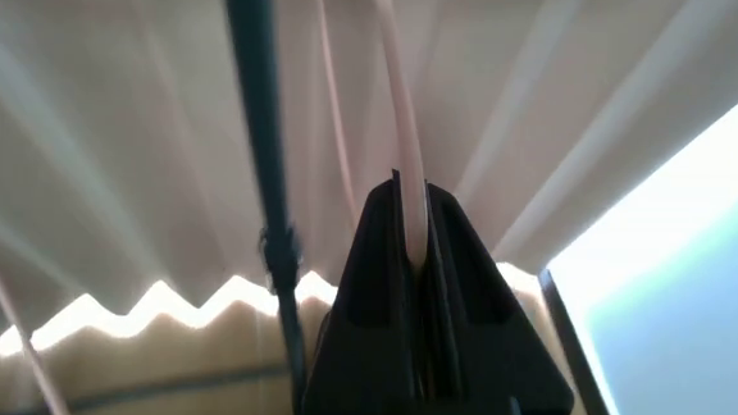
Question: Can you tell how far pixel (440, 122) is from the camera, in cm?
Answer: 70.3 centimetres

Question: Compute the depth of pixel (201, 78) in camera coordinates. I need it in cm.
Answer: 54.2 centimetres

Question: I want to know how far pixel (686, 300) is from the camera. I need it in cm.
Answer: 76.5 centimetres

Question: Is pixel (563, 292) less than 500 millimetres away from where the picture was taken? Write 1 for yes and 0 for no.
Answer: 0

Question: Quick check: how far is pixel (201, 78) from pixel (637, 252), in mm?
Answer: 884 millimetres

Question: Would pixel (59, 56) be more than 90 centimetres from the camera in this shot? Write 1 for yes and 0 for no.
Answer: 0

